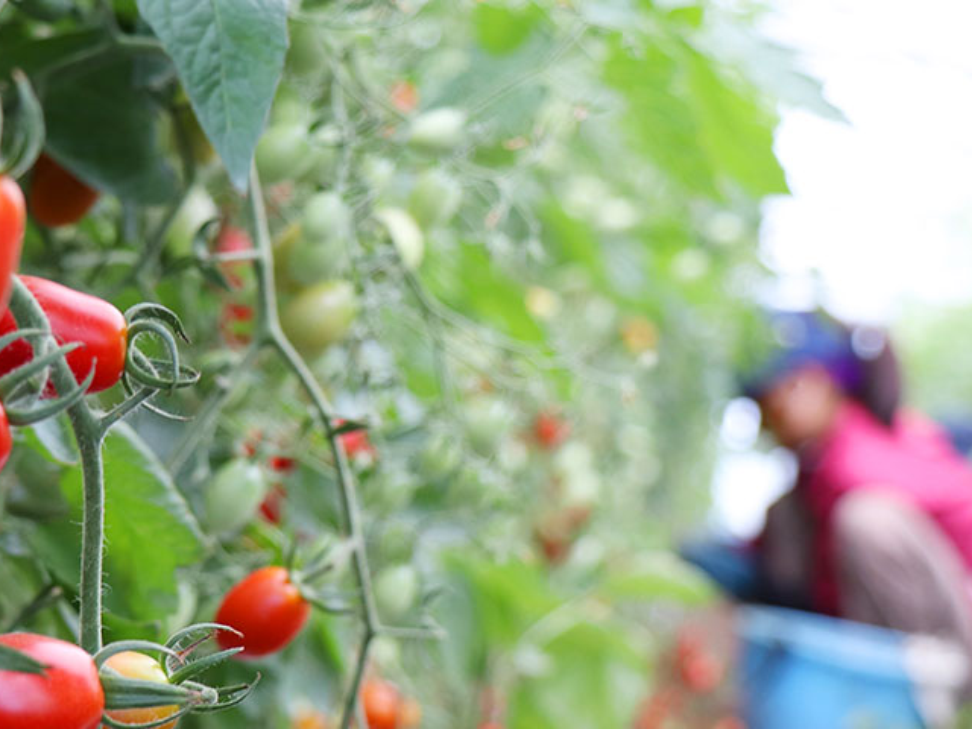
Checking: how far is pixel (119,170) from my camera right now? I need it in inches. 25.8 in
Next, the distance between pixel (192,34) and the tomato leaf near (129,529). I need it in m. 0.153 m
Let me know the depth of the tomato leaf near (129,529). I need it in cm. 59.1 cm
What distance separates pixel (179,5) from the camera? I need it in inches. 20.3 in
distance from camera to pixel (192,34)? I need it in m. 0.511 m
